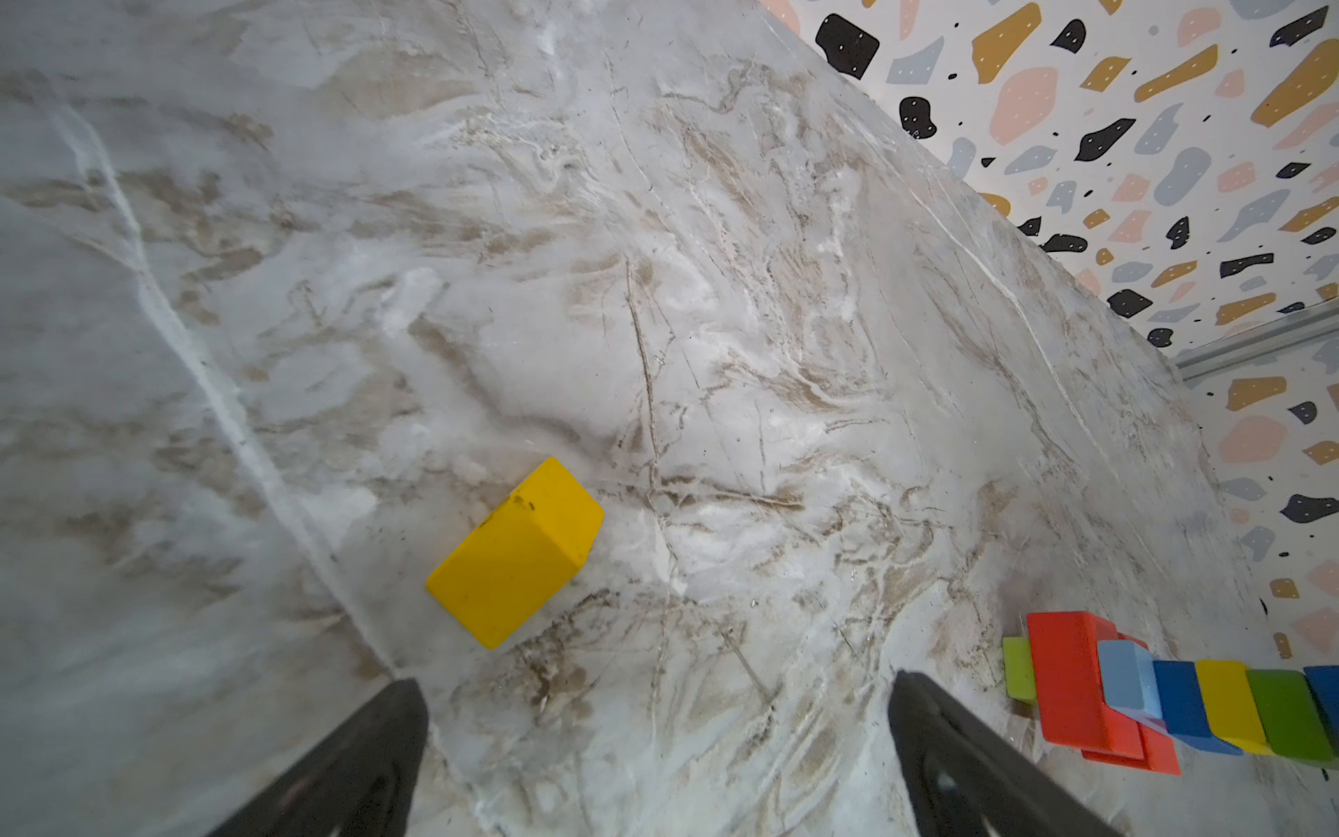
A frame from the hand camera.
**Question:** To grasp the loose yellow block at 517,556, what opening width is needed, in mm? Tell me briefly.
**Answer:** Edge to edge, the loose yellow block at 517,556 spans 29 millimeters.

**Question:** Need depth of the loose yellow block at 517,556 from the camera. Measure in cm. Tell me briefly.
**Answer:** The camera is separated from the loose yellow block at 517,556 by 14.1 centimeters.

